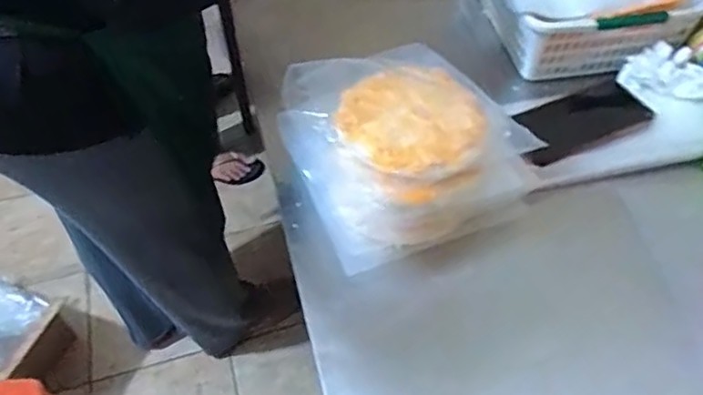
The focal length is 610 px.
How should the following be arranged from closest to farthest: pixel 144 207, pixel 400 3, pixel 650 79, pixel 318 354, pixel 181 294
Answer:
1. pixel 318 354
2. pixel 650 79
3. pixel 400 3
4. pixel 144 207
5. pixel 181 294

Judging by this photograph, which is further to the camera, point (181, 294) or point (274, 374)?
point (274, 374)

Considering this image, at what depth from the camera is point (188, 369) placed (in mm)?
1330

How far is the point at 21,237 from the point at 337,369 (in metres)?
1.309

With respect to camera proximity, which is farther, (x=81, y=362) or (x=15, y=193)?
(x=15, y=193)

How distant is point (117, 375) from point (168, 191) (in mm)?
559

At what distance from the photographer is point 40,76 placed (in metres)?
0.684

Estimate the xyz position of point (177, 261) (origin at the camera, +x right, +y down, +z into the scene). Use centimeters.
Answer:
(-31.6, 11.7, 110.9)

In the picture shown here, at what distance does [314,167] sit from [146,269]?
594 millimetres

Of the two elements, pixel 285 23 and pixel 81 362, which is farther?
pixel 81 362

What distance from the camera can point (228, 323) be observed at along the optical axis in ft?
4.040

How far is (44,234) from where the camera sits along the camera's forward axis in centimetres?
155.7

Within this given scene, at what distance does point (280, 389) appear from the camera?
127.4 centimetres

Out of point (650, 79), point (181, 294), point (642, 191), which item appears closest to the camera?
point (642, 191)

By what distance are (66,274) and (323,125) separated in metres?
1.083

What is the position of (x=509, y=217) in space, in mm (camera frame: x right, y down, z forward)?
(164, 20, 635)

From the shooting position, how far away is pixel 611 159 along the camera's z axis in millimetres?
683

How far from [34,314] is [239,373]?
0.423m

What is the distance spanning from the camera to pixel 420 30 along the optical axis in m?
0.880

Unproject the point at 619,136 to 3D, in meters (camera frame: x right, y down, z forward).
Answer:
(0.307, -0.069, 0.700)

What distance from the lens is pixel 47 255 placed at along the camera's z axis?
153.3 cm

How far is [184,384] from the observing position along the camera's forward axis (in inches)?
51.90

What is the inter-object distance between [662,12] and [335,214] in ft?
1.488
